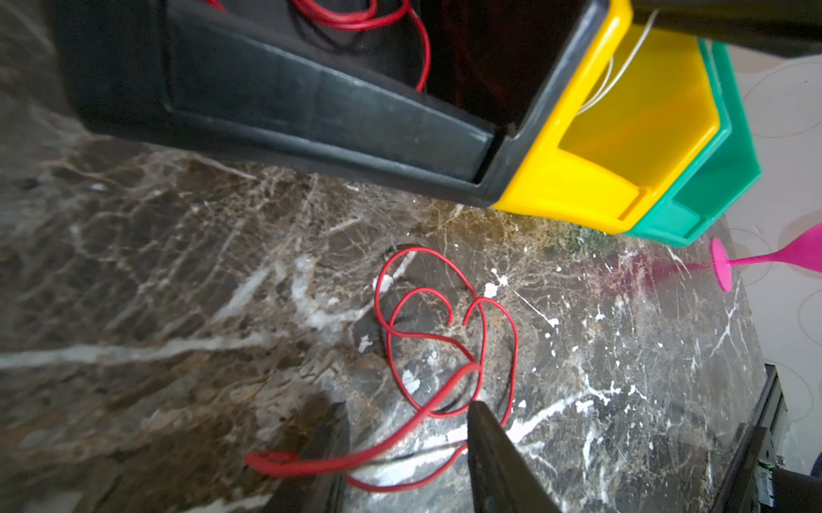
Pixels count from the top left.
> where's the yellow bin at column 612, row 180 from the tool tip, lateral vertical and depth
(Unit: millimeters)
105 mm to the right / 54 mm up / 86 mm forward
> For a straight-on approach to the marble at column 189, row 328, what lateral and vertical repositioning does the gripper need first, in millimeters?
62 mm to the left / 34 mm up
